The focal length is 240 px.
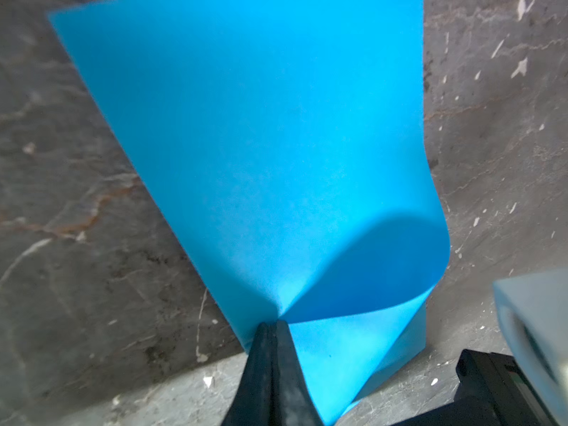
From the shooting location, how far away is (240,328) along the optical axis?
9.0 centimetres

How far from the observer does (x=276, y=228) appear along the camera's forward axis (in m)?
0.083

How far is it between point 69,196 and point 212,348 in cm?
6.6

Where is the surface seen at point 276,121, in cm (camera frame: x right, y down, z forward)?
(-0.3, -2.6, 7.0)

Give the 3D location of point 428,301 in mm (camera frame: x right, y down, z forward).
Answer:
(85, 48, 148)

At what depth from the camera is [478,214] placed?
5.47 inches

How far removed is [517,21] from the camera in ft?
0.329

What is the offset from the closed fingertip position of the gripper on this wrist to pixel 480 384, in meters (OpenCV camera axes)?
(0.102, 0.032, 0.030)

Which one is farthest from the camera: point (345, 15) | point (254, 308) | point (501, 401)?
point (501, 401)

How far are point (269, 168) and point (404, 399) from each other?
0.649 ft

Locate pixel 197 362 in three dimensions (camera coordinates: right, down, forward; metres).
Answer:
(-0.032, 0.051, 0.089)

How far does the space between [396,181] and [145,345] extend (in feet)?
0.352

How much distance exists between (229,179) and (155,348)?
0.058 m

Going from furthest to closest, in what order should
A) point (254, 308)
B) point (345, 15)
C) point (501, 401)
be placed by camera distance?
point (501, 401) > point (254, 308) > point (345, 15)

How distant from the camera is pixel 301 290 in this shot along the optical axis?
97 millimetres

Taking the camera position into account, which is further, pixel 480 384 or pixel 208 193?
pixel 480 384

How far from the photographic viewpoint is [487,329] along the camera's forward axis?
208mm

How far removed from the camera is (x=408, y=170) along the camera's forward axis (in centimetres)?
10.1

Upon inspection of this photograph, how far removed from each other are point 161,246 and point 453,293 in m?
0.174

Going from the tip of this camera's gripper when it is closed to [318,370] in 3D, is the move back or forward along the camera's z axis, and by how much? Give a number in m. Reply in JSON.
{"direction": "forward", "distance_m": 0.022}

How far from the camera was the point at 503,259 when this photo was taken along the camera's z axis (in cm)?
17.5

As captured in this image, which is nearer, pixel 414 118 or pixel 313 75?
pixel 313 75

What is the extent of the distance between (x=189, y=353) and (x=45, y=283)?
48mm

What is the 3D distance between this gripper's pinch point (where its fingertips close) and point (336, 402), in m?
0.070

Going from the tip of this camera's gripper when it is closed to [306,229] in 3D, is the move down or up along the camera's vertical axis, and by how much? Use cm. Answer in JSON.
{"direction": "up", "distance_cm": 4.1}

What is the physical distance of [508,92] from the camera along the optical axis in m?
0.114

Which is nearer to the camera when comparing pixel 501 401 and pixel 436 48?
pixel 436 48
